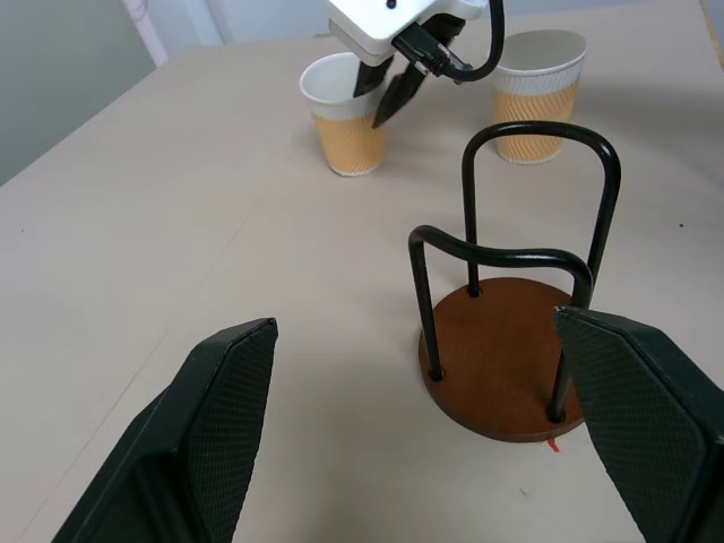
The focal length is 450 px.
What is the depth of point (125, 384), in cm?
28.4
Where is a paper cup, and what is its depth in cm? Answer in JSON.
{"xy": [353, 144], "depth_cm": 36.6}
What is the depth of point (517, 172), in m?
0.350
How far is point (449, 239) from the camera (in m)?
0.152
